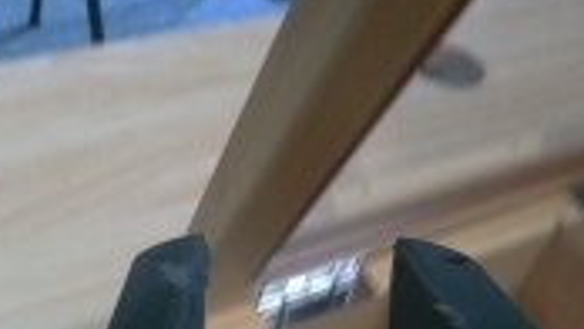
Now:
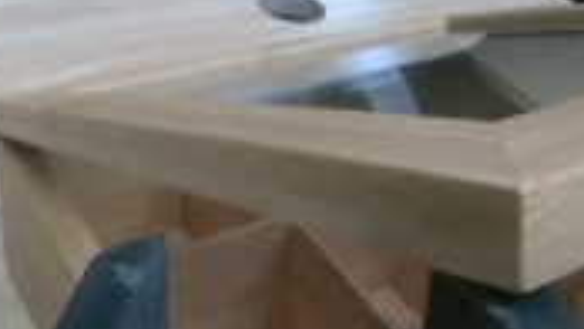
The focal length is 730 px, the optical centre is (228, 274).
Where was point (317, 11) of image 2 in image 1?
[479, 75]
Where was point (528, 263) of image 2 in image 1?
moved
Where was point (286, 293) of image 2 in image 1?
out of view
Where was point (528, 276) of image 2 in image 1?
moved
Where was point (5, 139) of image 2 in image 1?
out of view
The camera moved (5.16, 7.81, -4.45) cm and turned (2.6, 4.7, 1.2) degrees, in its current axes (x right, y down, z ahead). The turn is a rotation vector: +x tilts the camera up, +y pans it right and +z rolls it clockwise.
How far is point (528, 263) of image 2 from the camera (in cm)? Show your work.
In image 1: it moved, so can't triangulate
Estimated depth: about 8.1 cm
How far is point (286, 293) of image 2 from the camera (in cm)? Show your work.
In image 1: out of view, so can't triangulate
Estimated depth: about 27.3 cm
